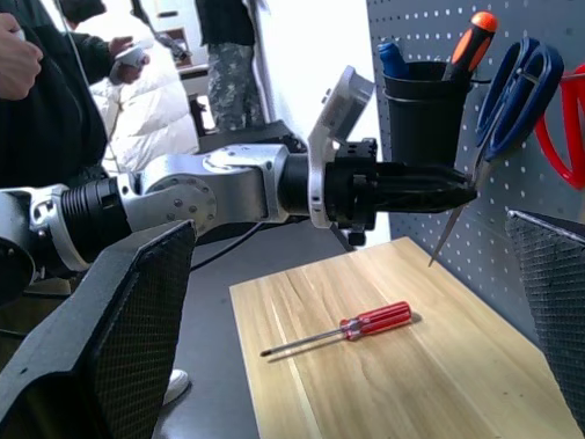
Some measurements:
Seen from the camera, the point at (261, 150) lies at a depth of 0.345 m.
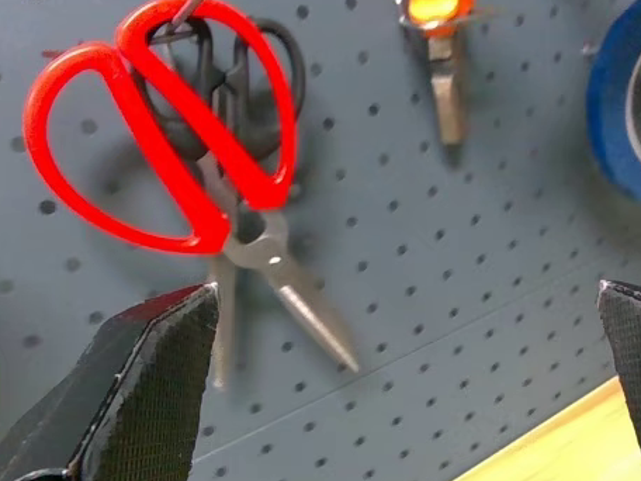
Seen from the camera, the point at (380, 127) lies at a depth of 0.261 m.
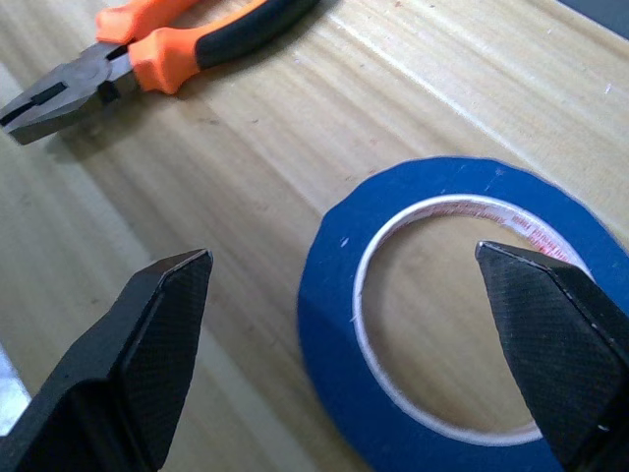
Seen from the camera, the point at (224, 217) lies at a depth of 0.147 m.
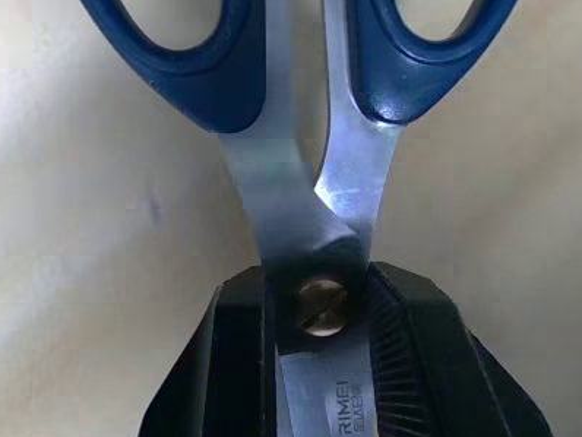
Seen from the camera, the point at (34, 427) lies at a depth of 0.124 m.
